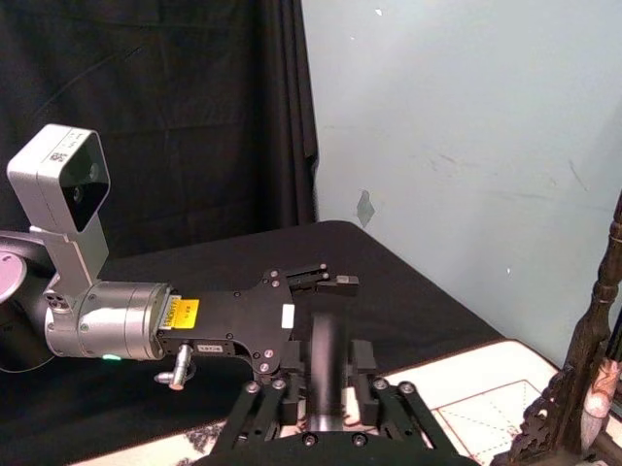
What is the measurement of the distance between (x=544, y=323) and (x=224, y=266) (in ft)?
1.456

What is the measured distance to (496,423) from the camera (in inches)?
13.25

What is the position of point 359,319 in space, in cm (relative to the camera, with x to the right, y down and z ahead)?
(5.9, 10.8, 47.5)

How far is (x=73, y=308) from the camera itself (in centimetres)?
26.2

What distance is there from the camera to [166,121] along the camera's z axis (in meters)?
0.755

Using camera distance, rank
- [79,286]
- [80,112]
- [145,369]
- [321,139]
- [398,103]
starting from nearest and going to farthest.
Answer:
1. [79,286]
2. [145,369]
3. [398,103]
4. [80,112]
5. [321,139]

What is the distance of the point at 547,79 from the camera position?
35.5 cm

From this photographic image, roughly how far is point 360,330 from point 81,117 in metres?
0.616

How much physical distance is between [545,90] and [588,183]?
0.096 metres

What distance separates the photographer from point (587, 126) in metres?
0.331

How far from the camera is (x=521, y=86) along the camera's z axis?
379 mm

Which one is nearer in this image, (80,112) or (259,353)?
(259,353)

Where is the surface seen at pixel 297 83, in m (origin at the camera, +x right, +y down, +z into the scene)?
(-0.029, -0.316, 0.802)

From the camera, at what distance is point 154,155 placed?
30.07 inches

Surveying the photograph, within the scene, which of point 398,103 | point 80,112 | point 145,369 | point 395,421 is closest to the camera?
point 395,421

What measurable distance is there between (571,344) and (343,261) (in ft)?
1.208

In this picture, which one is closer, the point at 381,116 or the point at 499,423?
the point at 499,423

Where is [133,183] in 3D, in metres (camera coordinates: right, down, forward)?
(-0.357, -0.100, 0.761)

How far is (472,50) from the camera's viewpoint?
425 mm

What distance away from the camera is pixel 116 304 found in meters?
0.272

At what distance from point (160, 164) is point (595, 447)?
0.776 m

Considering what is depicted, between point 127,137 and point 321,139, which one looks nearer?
point 127,137

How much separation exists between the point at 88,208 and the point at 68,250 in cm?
3.0
